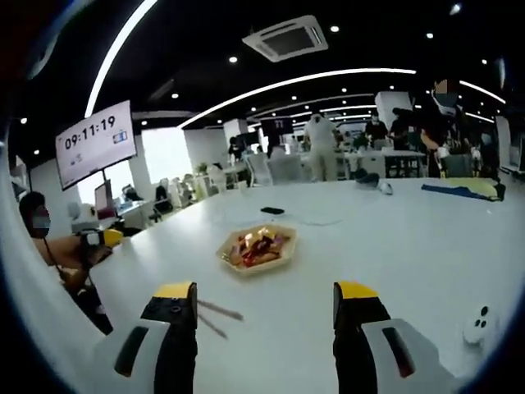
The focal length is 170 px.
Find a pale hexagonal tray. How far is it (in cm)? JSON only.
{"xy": [276, 229], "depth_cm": 49.6}
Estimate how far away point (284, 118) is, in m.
2.887
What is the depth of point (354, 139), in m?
2.741
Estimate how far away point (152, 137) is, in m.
4.124
